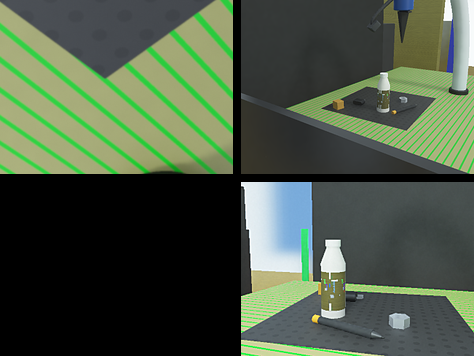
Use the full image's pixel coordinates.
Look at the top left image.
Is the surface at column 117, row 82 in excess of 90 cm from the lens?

No

